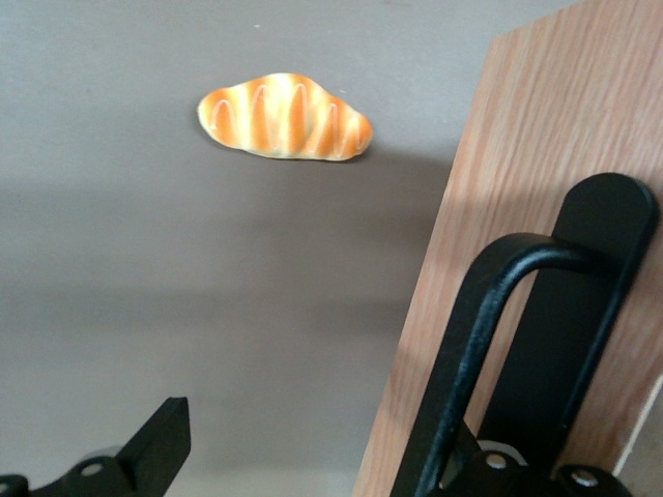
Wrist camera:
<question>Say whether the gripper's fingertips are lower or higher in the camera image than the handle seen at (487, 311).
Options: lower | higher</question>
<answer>lower</answer>
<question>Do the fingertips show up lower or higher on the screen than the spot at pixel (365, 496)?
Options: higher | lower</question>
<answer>higher</answer>
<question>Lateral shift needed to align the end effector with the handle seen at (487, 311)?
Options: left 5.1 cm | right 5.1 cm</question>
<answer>right 5.1 cm</answer>
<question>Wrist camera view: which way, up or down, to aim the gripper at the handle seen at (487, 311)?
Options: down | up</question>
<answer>up</answer>
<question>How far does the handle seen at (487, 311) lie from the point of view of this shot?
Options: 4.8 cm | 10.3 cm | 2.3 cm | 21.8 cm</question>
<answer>10.3 cm</answer>
